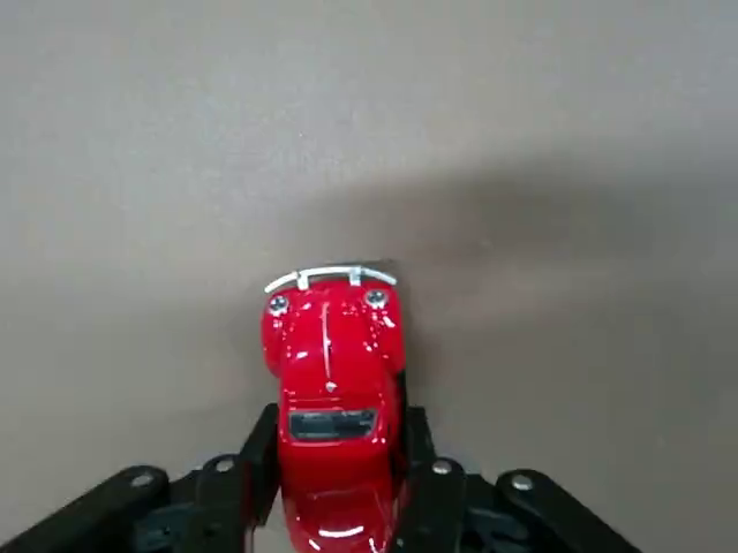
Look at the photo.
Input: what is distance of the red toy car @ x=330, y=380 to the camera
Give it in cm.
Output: about 12.8 cm
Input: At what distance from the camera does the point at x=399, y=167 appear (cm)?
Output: about 14.6 cm
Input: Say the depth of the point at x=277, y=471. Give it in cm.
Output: about 12.9 cm
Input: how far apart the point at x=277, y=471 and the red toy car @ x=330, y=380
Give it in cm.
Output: about 3.1 cm
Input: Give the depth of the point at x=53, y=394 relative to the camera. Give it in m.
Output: about 0.179 m
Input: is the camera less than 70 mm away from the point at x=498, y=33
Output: no
